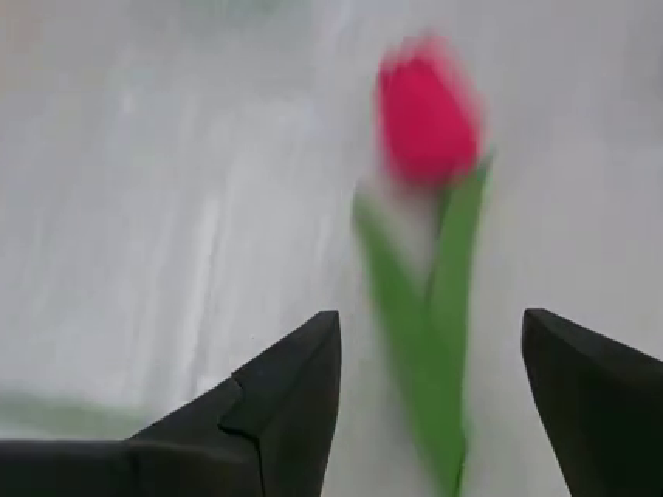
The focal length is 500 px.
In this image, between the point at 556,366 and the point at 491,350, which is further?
the point at 491,350

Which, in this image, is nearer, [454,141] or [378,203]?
[454,141]

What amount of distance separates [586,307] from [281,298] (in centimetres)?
11.6

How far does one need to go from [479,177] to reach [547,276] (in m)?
0.047

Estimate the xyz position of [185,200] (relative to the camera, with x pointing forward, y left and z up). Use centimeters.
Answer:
(19.7, 5.5, 1.8)

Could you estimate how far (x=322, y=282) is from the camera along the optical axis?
0.187 m

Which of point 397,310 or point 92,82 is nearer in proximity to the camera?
point 397,310

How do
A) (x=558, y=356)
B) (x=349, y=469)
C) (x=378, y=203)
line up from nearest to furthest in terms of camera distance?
(x=558, y=356) < (x=349, y=469) < (x=378, y=203)

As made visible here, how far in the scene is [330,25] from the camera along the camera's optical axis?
0.219 m

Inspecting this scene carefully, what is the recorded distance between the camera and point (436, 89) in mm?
172

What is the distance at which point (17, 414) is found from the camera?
174 mm

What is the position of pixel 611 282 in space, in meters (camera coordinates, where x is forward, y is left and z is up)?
(0.186, -0.110, -0.013)

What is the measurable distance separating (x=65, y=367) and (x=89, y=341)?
11mm

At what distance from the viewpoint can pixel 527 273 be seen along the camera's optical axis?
18.7 centimetres

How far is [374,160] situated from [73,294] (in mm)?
121

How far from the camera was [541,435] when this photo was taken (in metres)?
0.171

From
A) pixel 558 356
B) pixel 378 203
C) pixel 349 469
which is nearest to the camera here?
pixel 558 356

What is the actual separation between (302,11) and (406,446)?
0.598ft

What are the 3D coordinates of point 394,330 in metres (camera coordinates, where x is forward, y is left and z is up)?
(0.179, -0.023, -0.029)

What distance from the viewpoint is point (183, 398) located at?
0.176 m

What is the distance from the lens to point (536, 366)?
0.305 ft

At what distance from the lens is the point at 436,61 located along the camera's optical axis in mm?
177

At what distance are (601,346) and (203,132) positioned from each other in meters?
0.169
